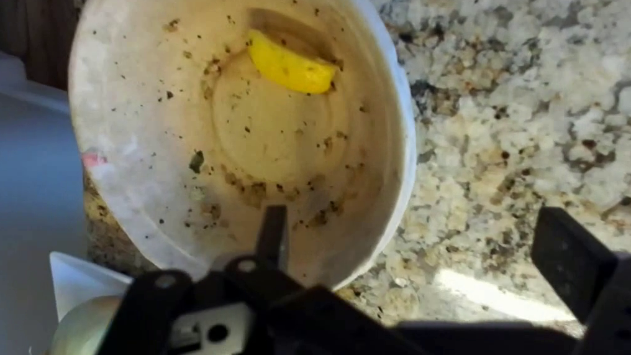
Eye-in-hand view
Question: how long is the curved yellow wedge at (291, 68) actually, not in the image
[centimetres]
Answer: 5.4 centimetres

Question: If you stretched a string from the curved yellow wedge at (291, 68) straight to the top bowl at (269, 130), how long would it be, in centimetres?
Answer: 5.2 centimetres

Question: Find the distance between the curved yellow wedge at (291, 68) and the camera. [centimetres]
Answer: 25.5 centimetres

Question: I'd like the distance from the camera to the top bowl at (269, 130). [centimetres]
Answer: 29.3 centimetres

